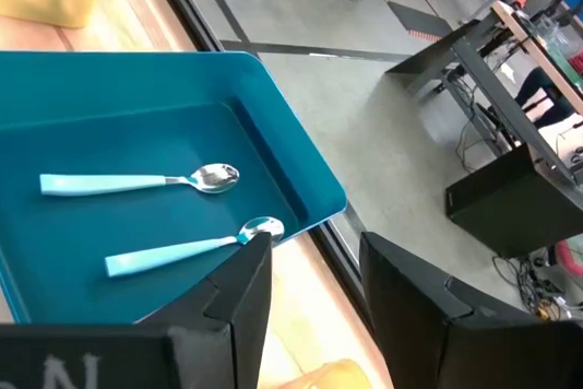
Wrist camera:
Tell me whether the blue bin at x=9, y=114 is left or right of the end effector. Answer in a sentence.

For alignment with the blue bin at x=9, y=114, the direction of travel is left.

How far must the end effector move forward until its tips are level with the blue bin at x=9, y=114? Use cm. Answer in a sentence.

Depth-wise, along the approach, the blue bin at x=9, y=114 lies in front of the fingers by 15.7 cm.

